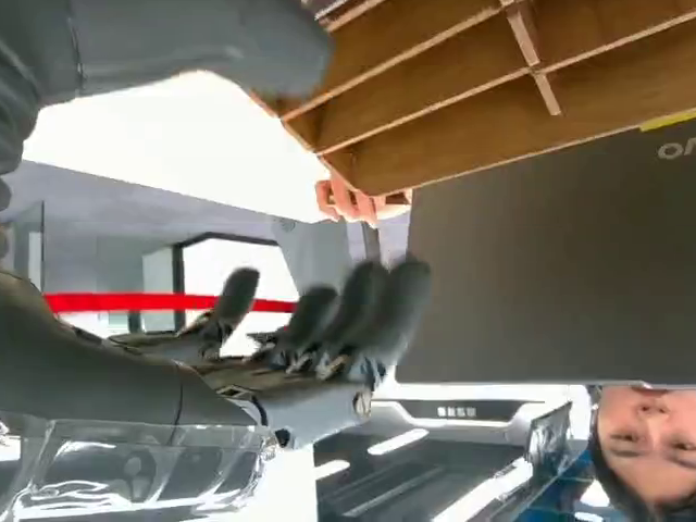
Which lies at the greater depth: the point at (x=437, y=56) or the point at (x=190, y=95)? The point at (x=190, y=95)
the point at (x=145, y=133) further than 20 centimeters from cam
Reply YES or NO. YES
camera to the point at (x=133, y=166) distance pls 49.2 centimeters
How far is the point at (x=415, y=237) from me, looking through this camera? 32.2 centimeters
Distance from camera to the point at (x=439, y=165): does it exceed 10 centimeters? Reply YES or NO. YES
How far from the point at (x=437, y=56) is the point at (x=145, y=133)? 31.6 centimeters
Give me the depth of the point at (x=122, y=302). 118.9 centimeters
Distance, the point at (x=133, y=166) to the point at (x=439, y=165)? 39.5 centimeters
